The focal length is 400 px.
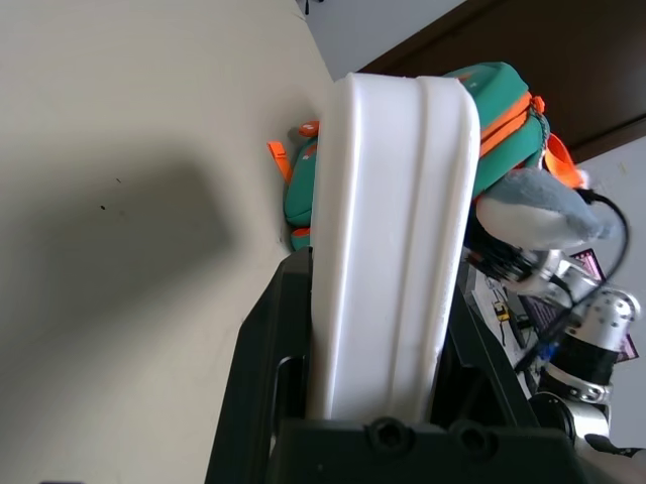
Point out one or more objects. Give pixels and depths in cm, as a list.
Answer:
- pencil case [393, 231]: 7.7 cm

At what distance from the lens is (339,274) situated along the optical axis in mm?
78

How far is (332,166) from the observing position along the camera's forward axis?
0.076 metres

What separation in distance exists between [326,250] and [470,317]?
4.3 cm

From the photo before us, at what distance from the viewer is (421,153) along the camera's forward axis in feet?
0.241

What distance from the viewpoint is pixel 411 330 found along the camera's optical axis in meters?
0.082

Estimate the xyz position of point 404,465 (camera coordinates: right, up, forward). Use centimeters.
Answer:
(1.2, -3.2, 5.7)

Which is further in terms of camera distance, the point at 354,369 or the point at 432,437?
the point at 354,369

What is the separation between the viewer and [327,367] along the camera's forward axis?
8.3 cm

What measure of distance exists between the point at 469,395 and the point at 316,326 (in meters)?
0.036

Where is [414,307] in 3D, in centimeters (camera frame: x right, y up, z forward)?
(1.8, -1.3, 8.1)

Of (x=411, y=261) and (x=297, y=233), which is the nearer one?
(x=411, y=261)

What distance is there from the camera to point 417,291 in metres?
0.080

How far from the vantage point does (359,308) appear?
8.0 centimetres

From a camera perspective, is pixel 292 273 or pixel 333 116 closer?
pixel 333 116

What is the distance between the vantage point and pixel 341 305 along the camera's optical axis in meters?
0.080

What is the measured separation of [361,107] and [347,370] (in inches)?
2.07

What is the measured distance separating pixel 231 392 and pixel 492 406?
0.050m
